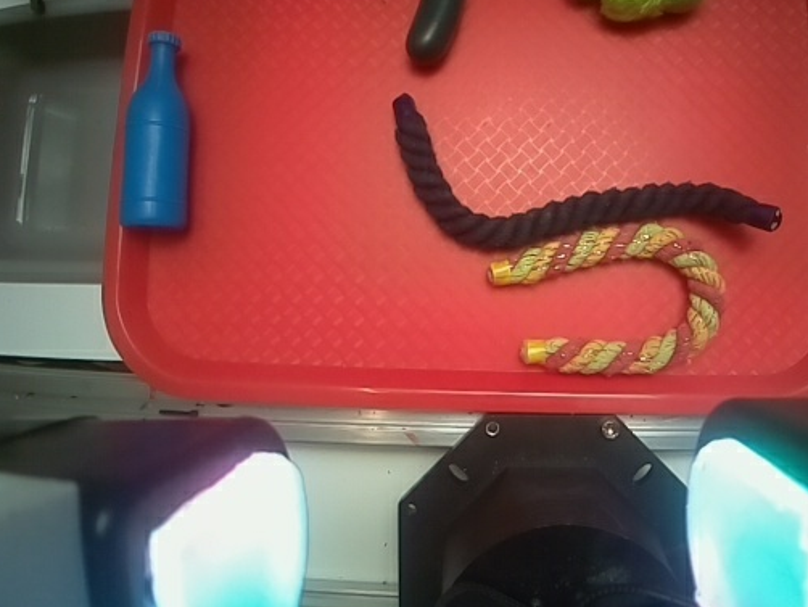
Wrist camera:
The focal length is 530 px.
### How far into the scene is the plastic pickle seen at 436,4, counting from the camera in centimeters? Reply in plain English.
The plastic pickle seen at 436,4 lies at roughly 28.6 cm from the camera.

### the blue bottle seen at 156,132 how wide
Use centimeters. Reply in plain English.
To fit around the blue bottle seen at 156,132, the fingers should spread 3.2 cm.

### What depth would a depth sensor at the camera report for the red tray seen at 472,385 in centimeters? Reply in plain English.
The distance between the lens and the red tray seen at 472,385 is 27.5 cm.

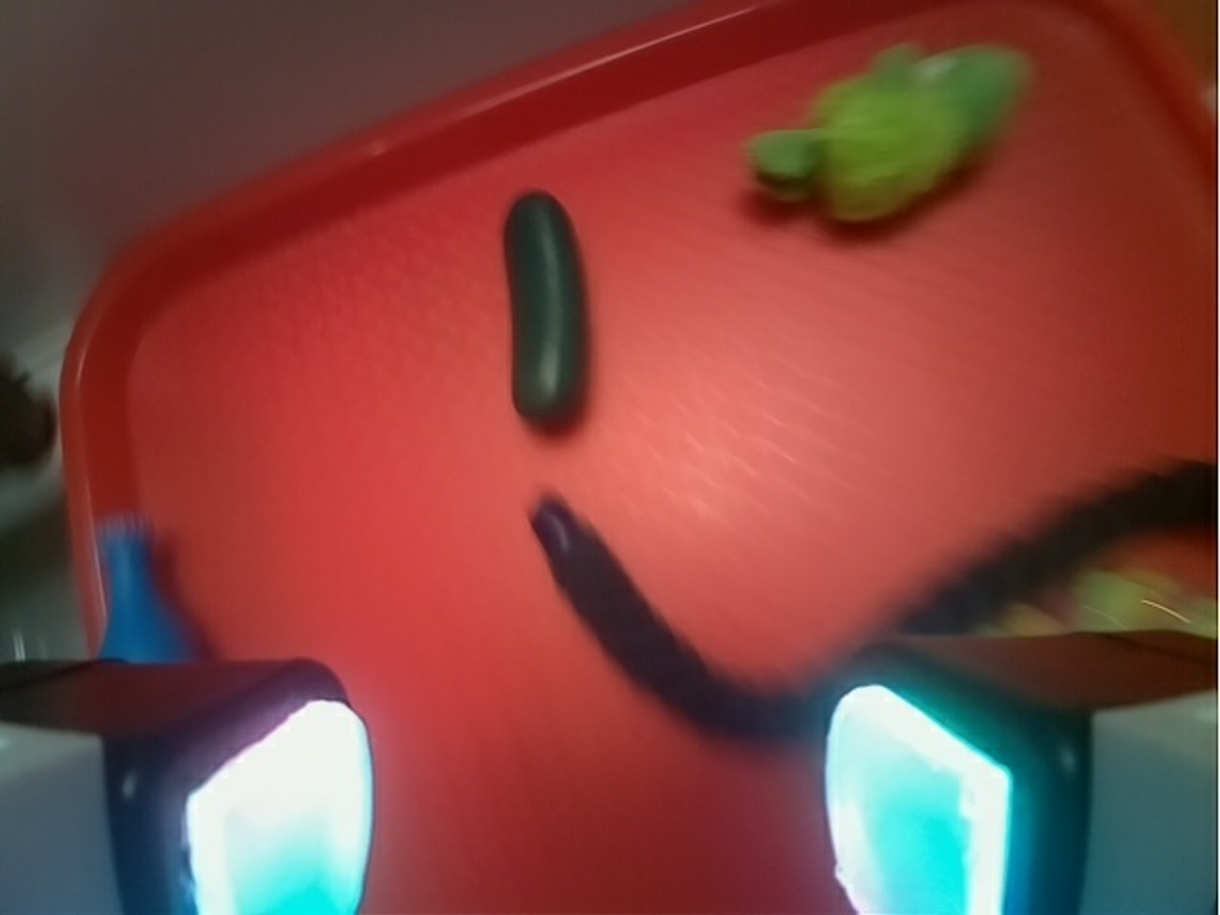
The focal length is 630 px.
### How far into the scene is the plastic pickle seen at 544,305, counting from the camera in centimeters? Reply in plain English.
The plastic pickle seen at 544,305 lies at roughly 19.5 cm from the camera.

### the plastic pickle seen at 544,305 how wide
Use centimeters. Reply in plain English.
To fit around the plastic pickle seen at 544,305, the fingers should spread 2.4 cm.

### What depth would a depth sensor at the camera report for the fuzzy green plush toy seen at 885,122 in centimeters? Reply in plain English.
The distance between the lens and the fuzzy green plush toy seen at 885,122 is 16.9 cm.

